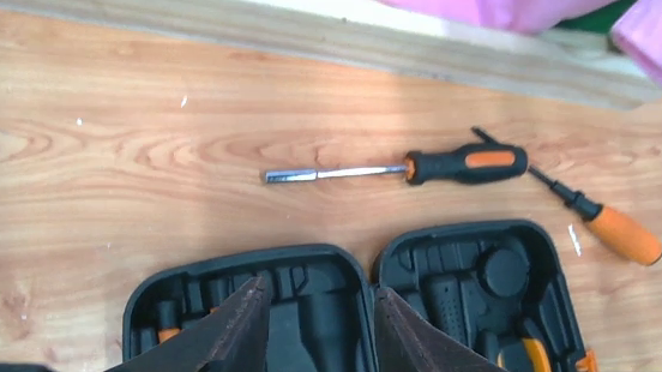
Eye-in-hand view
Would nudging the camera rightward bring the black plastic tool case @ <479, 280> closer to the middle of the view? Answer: yes
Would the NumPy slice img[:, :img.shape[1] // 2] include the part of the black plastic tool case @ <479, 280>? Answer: no
